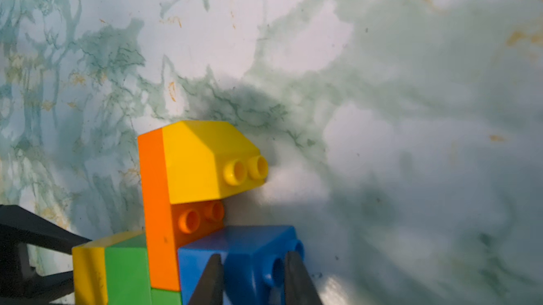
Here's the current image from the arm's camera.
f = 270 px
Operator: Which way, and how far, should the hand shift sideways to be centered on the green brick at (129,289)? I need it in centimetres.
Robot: Left 5.3 centimetres
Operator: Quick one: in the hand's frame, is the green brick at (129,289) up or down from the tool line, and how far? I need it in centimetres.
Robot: Down 3.5 centimetres
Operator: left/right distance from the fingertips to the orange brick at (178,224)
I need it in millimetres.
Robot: Left 27 millimetres
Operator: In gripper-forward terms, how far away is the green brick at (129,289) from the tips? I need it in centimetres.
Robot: 1.5 centimetres
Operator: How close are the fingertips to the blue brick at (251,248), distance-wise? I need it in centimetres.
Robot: 1.1 centimetres
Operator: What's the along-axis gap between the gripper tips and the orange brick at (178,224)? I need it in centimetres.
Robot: 1.7 centimetres
